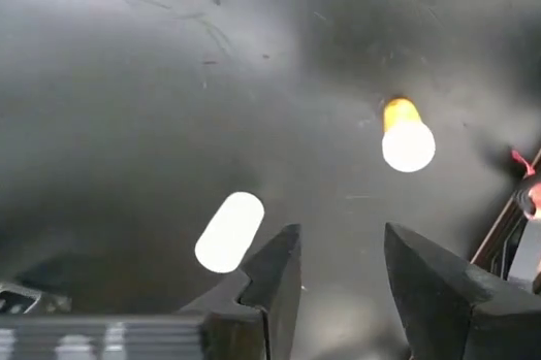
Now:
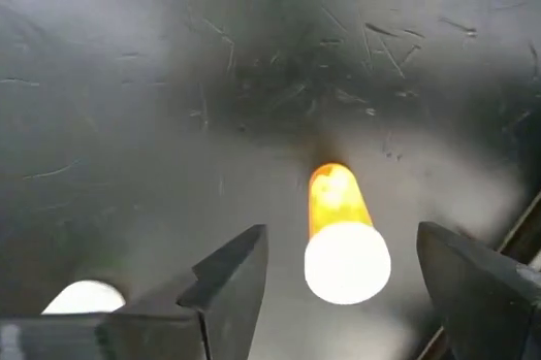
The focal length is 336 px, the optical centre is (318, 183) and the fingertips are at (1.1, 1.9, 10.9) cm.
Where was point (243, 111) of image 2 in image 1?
[339, 70]
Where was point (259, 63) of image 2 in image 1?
[348, 35]
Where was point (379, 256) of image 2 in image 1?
[426, 140]
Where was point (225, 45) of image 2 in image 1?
[328, 27]
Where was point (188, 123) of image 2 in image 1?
[305, 84]
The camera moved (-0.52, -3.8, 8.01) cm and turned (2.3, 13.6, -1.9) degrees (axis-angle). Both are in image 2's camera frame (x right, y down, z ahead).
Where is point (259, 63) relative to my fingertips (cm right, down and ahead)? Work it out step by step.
Same point in image 1: (348, 35)
Lens distortion: small
With the camera's turn undone = (348, 35) rotated by (-2.3, -13.6, 1.9) degrees = (273, 50)
Shift in x = 273 − 259 = 14 px
Pixels from centre = 273 − 318 = -45 px
Depth = (focal length × move right − pixels from centre × move ahead) ÷ shift = (336 × (-0.52) − (-45) × 8.01) ÷ 14 = (-174.72 − (-360.45)) ÷ 14 = 185.73 ÷ 14 = 13.3 cm
Right of the camera = (x − centre x) × depth ÷ focal length = (259 − 318) × 13.3 ÷ 336 = -2.3 cm
Down from the camera = (y − centre y) × depth ÷ focal length = (63 − 183) × 13.3 ÷ 336 = -4.8 cm
Offset = (right, down, depth) − fingertips = (-2.3, -4.8, 13.3) − (1.1, 1.9, 10.9) = (-3.4, -6.7, 2.4) cm
Between the fingers? no
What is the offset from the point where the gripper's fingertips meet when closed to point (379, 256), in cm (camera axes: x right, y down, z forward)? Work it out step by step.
Same point in image 1: (426, 140)
Lens distortion: small
With the camera's turn undone = (426, 140) rotated by (-2.3, -13.6, 1.9) degrees = (344, 157)
Shift in y = 157 − 256 = -99 px
Pixels from centre = 157 − 183 = -26 px
Depth = (focal length × move down − pixels from centre × move ahead) ÷ shift = (336 × (-3.8) − (-26) × 8.01) ÷ (-99) = (-1276.8 − (-208.26)) ÷ (-99) = -1068.54 ÷ (-99) = 10.8 cm
Right of the camera = (x − centre x) × depth ÷ focal length = (379 − 318) × 10.8 ÷ 336 = 2.0 cm
Down from the camera = (y − centre y) × depth ÷ focal length = (256 − 183) × 10.8 ÷ 336 = 2.3 cm
Offset = (right, down, depth) − fingertips = (2.0, 2.3, 10.8) − (1.1, 1.9, 10.9) = (0.9, 0.4, -0.1) cm
Between the fingers? yes
